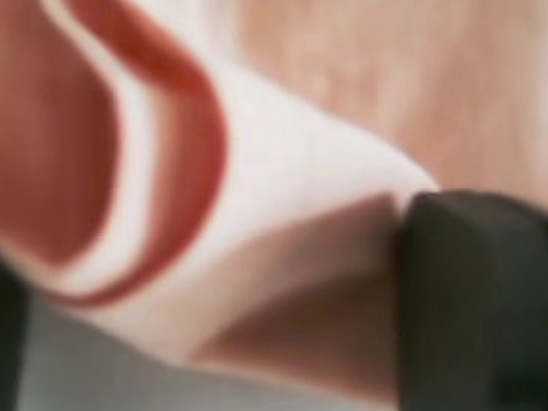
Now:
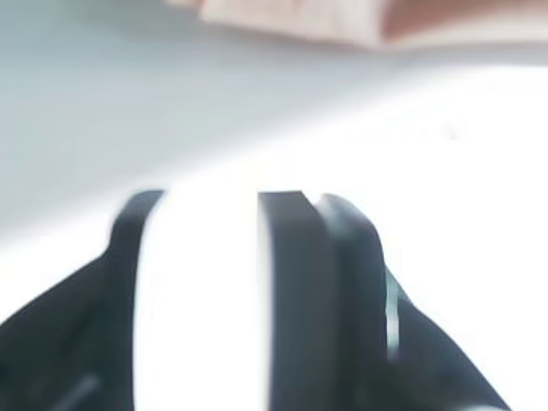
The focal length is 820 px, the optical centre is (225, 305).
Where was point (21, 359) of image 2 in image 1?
on the gripper
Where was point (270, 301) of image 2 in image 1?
moved
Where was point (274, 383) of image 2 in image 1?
moved
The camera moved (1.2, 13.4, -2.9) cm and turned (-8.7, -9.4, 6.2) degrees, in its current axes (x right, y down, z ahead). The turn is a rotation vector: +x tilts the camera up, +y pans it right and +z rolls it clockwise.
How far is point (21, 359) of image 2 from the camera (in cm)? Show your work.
Match in image 1: it moves with the camera, so can't triangulate
Depth by eye ≈ 8.3 cm
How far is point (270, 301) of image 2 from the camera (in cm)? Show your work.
Match in image 1: it moved, so can't triangulate
Depth by eye ≈ 8.9 cm
